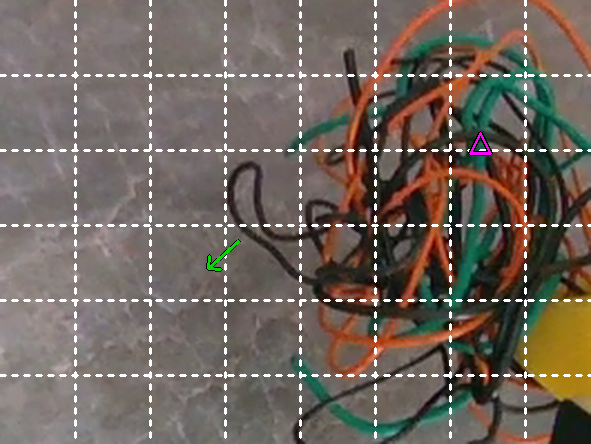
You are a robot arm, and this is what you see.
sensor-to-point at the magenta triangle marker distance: 23cm.
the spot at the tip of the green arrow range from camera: 28cm.
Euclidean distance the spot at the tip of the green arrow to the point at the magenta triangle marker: 9cm.
